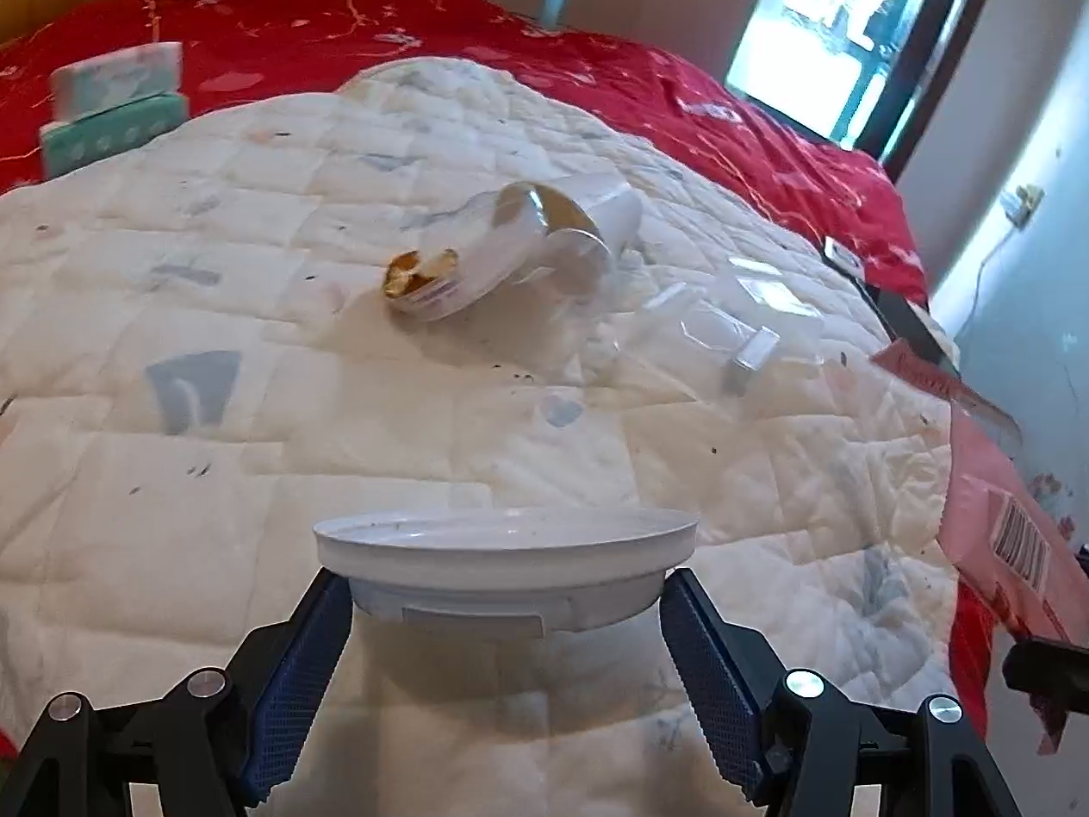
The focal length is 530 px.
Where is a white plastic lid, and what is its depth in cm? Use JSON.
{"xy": [504, 546], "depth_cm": 9.0}
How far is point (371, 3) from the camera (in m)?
1.072
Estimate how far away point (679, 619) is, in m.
0.104
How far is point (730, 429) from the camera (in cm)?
24.9
